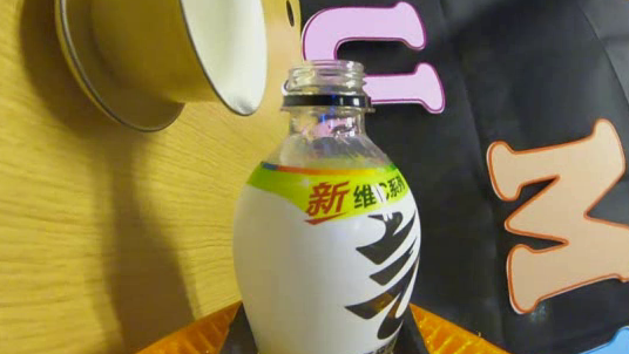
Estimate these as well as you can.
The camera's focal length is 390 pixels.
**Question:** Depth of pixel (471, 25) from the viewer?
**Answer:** 84.1cm

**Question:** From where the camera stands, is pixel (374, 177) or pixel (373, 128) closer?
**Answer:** Pixel (374, 177)

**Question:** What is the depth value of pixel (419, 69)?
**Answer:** 84.8cm

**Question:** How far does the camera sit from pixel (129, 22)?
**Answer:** 8.0cm

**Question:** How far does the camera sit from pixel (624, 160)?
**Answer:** 68.1cm

